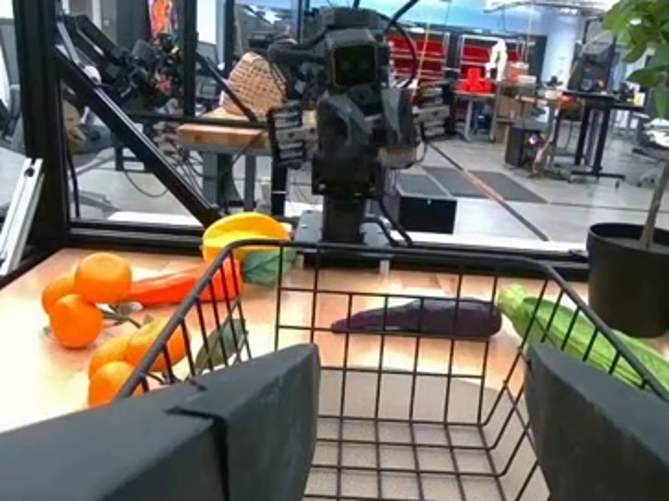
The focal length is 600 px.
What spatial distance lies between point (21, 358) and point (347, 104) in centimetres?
36.9

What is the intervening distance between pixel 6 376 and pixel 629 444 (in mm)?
480

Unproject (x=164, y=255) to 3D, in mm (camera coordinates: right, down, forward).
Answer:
(-217, 7, 787)

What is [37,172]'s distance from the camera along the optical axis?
28.52 inches

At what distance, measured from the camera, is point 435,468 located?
0.386 meters

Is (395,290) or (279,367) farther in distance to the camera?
(395,290)

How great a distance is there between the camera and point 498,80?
486.5 centimetres

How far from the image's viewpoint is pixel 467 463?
0.394m

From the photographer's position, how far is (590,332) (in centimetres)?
51.0

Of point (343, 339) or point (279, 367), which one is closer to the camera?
point (279, 367)

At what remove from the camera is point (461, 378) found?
1.577ft

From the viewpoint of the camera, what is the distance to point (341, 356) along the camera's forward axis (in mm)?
537

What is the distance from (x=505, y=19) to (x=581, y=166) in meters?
1.334

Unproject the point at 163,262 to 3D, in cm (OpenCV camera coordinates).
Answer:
(-21.1, 1.6, 75.5)

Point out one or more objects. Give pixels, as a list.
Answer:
- basket [397, 365]

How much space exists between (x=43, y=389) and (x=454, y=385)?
0.316 meters

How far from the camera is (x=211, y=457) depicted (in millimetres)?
61

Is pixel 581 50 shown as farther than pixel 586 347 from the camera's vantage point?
Yes
